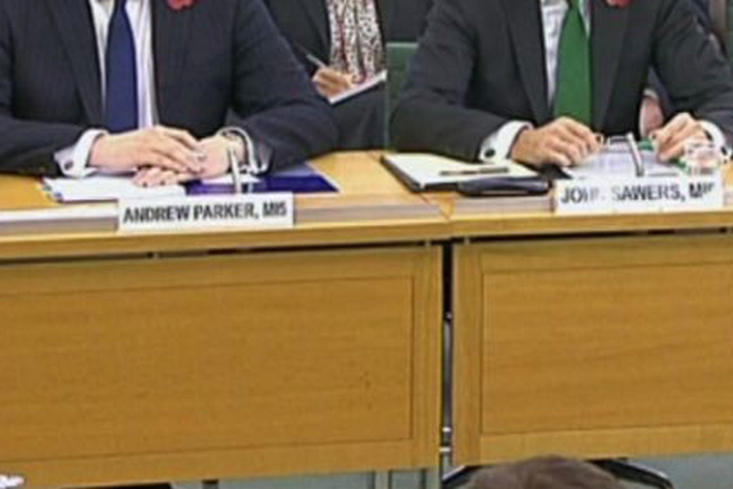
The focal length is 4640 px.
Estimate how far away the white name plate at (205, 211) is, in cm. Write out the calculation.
Edge pixels: (117, 216), (294, 209)
True span ≈ 28.8 cm
Apparent span = √((294 − 117)² + (216 − 209)²) = 177 px
Depth = focal length × true span / apparent span = 4640 × 28.8 / 177 = 755.0 cm
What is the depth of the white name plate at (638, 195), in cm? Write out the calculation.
Edge pixels: (551, 198), (725, 191)
True span ≈ 29.3 cm
Apparent span = √((725 − 551)² + (198 − 191)²) = 174 px
Depth = focal length × true span / apparent span = 4640 × 29.3 / 174 = 781.3 cm
